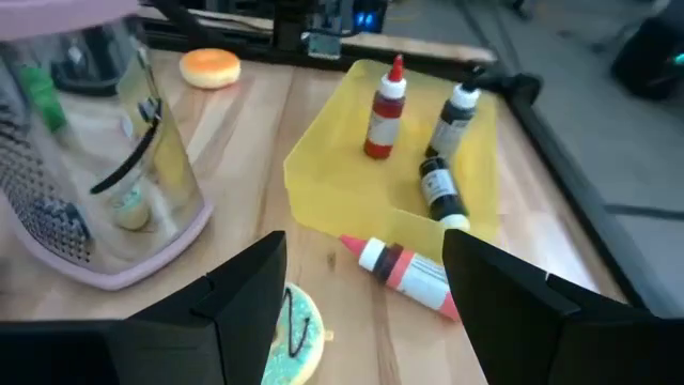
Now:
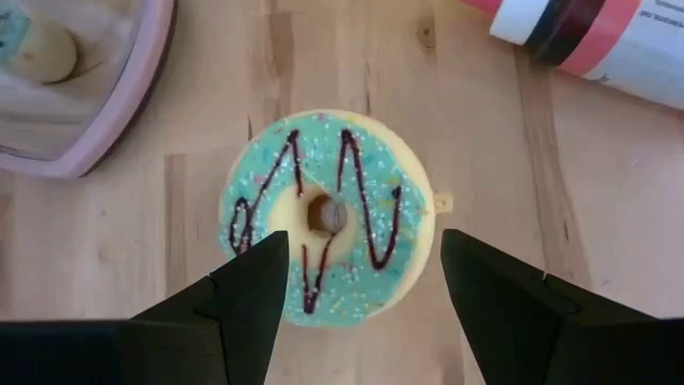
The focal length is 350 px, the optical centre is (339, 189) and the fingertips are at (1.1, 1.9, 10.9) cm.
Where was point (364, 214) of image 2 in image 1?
[289, 328]
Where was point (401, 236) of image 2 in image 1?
[306, 342]
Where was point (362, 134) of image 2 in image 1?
[295, 291]
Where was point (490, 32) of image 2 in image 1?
[358, 264]
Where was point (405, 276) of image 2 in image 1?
[306, 364]
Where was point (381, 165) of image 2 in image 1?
[301, 305]
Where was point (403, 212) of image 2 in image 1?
[309, 330]
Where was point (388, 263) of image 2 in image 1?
[297, 354]
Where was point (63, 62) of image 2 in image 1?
[138, 221]
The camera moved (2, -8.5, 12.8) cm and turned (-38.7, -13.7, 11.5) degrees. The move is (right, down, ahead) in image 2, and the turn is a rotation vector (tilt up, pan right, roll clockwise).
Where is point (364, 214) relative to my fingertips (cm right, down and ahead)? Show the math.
Match in image 1: (289, 328)
Lens distortion: small
Corrected for the turn = (289, 328) rotated by (38.7, 13.7, -11.5) degrees = (380, 80)
Parallax in y = 80 - 214 = -134 px
Pixels from centre = 80 - 189 = -109 px
Depth = (focal length × move down - pixels from centre × move ahead) / parallax = (350 × (-8.5) - (-109) × 12.8) / (-134) = (-2975 - (-1395.2)) / (-134) = -1579.8 / (-134) = 11.8 cm
Right of the camera = (x - centre x) × depth / focal length = (364 - 339) × 11.8 / 350 = 0.8 cm
Down from the camera = (y - centre y) × depth / focal length = (214 - 189) × 11.8 / 350 = 0.8 cm
Offset = (right, down, depth) - fingertips = (0.8, 0.8, 11.8) - (1.1, 1.9, 10.9) = (-0.3, -1.1, 0.9) cm
Between the fingers? maybe
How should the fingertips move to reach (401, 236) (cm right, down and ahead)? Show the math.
Match in image 1: (306, 342)
Lens distortion: small
Corrected for the turn = (306, 342) rotated by (38.7, 13.7, -11.5) degrees = (398, 90)
Parallax in y = 90 - 236 = -146 px
Pixels from centre = 90 - 189 = -99 px
Depth = (focal length × move down - pixels from centre × move ahead) / parallax = (350 × (-8.5) - (-99) × 12.8) / (-146) = (-2975 - (-1267.2)) / (-146) = -1707.8 / (-146) = 11.7 cm
Right of the camera = (x - centre x) × depth / focal length = (401 - 339) × 11.7 / 350 = 2.1 cm
Down from the camera = (y - centre y) × depth / focal length = (236 - 189) × 11.7 / 350 = 1.6 cm
Offset = (right, down, depth) - fingertips = (2.1, 1.6, 11.7) - (1.1, 1.9, 10.9) = (1.0, -0.3, 0.8) cm
Between the fingers? maybe
